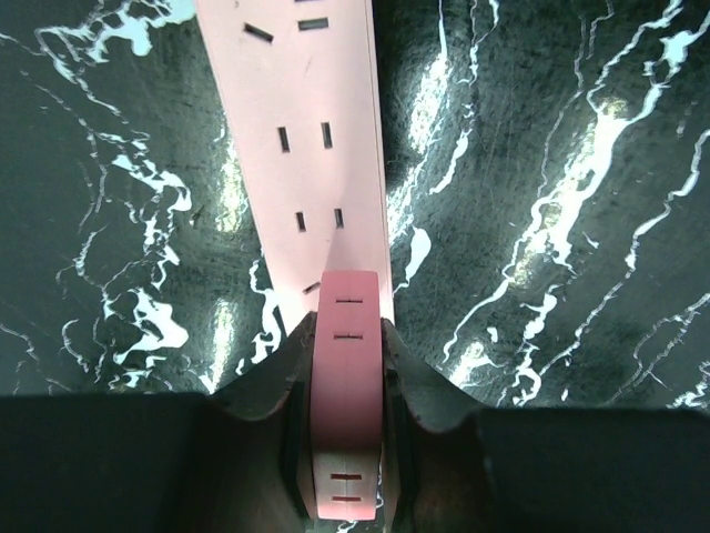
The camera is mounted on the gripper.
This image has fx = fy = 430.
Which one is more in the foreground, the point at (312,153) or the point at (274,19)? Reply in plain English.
Closer: the point at (274,19)
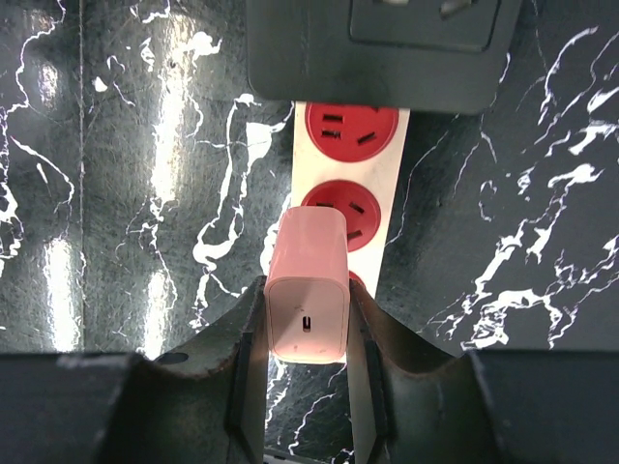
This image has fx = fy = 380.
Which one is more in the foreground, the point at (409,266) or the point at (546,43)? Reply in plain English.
Closer: the point at (546,43)
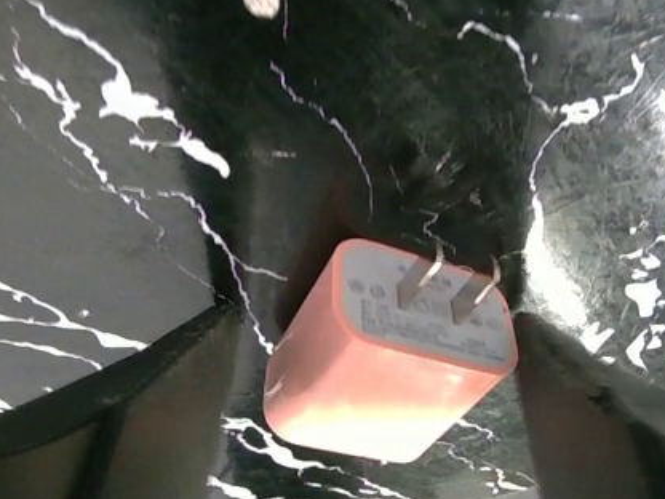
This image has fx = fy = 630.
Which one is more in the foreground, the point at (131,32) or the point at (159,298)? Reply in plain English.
Closer: the point at (131,32)
